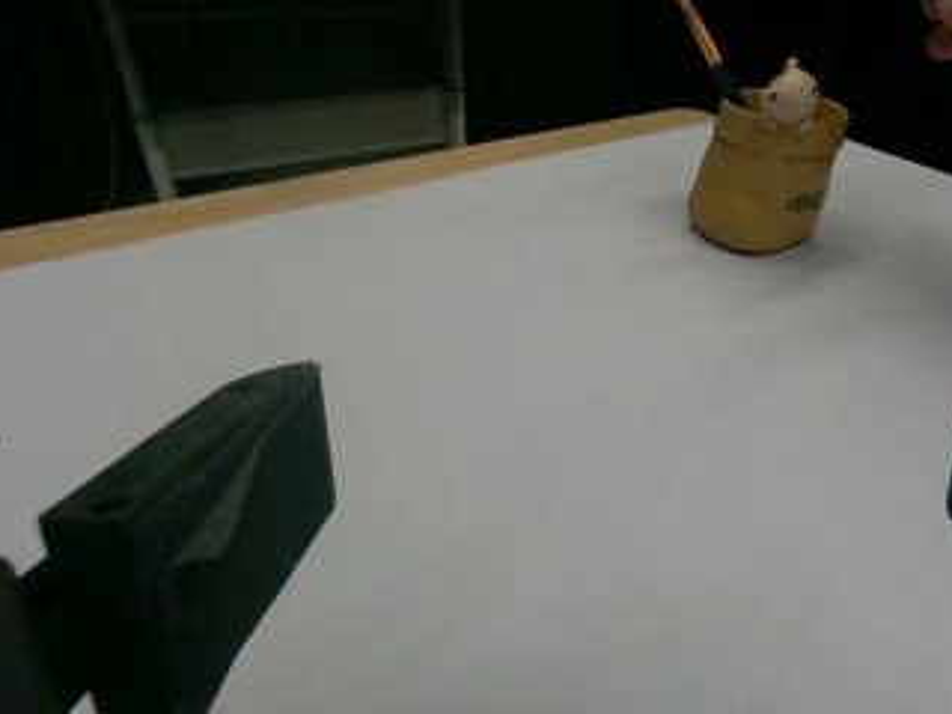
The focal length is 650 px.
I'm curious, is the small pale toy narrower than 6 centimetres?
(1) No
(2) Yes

2

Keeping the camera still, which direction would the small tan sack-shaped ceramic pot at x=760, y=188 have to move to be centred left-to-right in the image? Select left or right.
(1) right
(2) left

2

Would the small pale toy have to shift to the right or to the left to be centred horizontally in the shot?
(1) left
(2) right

1

